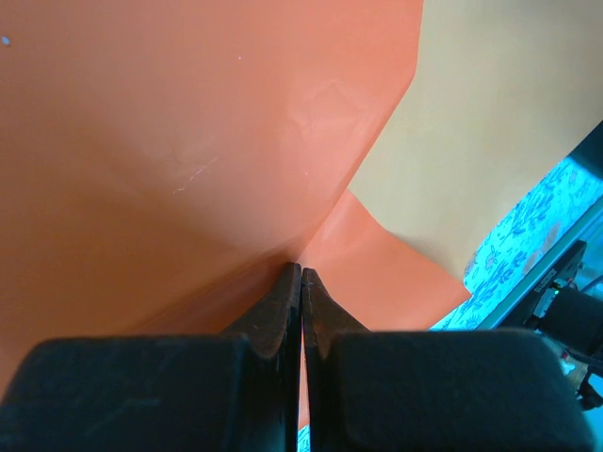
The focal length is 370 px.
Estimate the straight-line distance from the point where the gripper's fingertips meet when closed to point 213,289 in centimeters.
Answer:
3.7

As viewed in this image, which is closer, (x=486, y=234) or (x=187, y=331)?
(x=187, y=331)

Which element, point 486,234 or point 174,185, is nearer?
point 174,185

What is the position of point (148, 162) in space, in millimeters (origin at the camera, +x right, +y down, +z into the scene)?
(-40, -17, 99)

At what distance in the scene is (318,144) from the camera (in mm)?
133

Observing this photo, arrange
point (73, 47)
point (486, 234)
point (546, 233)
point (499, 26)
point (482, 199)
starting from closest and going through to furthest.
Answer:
1. point (73, 47)
2. point (499, 26)
3. point (482, 199)
4. point (486, 234)
5. point (546, 233)

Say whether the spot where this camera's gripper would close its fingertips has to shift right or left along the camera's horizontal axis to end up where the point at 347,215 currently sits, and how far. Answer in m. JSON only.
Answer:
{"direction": "right", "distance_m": 0.020}

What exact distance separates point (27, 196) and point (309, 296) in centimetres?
7.5

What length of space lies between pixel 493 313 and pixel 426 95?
10.60 inches

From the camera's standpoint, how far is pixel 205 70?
9.9 cm

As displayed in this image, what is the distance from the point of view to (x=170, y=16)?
89mm

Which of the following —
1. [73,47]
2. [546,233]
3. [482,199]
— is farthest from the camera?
[546,233]

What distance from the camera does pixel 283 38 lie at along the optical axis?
0.109 metres

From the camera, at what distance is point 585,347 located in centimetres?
37.9

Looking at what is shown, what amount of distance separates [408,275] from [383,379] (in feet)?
0.591

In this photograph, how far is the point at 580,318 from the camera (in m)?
0.387

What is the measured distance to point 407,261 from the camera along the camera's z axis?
201 mm

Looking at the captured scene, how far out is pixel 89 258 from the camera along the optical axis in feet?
0.326

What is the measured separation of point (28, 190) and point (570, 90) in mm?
310

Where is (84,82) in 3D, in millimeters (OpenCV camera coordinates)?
(-49, -33, 84)

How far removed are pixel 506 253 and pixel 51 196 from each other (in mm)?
325

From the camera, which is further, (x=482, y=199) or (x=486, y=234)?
(x=486, y=234)

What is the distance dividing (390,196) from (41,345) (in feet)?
0.519

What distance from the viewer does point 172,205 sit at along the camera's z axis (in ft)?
0.354

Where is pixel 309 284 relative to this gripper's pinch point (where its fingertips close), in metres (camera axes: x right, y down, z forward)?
(0.002, 0.000, -0.031)

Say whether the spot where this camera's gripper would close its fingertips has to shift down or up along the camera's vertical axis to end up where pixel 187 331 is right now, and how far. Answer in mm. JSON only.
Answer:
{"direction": "down", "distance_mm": 19}

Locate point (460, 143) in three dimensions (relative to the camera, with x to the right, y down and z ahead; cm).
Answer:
(8.7, -4.4, 19.6)
